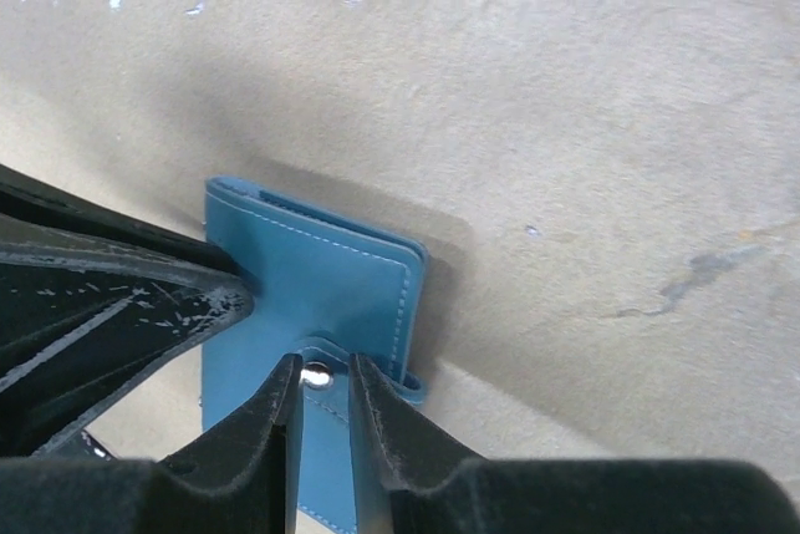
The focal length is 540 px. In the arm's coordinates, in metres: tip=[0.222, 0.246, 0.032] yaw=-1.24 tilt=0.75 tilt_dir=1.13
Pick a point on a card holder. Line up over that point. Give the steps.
Card holder: pixel (315, 268)
Spot straight below the gripper: (337, 353)
Gap right in the image ≈ -0.009 m
Gap up in the image ≈ 0.023 m
Image right, in the arm's axes = (cos(yaw), sin(yaw)) = (cos(-1.24), sin(-1.24)) = (0.325, -0.946)
Image up, in the arm's axes = (-sin(yaw), cos(yaw)) = (0.946, 0.325)
Move = gap right × image right + gap up × image up = -0.009 × (0.325, -0.946) + 0.023 × (0.946, 0.325) = (0.019, 0.016) m
Target = tip + move = (0.222, 0.246) + (0.019, 0.016) = (0.241, 0.262) m
Length of the move = √(0.019² + 0.016²) = 0.025 m
Lined up before moving (within 0.02 m)? 0.025 ≥ 0.02, so no
